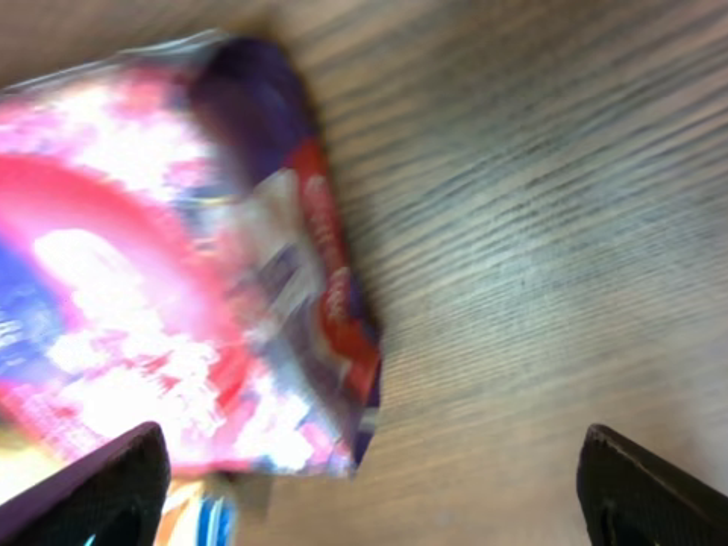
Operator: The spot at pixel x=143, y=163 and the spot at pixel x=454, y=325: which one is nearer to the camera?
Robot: The spot at pixel x=143, y=163
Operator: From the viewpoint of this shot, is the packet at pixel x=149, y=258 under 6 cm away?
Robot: Nope
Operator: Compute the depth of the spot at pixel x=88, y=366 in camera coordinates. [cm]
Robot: 14 cm
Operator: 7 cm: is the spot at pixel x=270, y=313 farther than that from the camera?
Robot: Yep
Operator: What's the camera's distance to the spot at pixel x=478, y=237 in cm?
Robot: 16 cm
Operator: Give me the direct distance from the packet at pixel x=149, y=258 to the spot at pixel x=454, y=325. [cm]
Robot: 12 cm
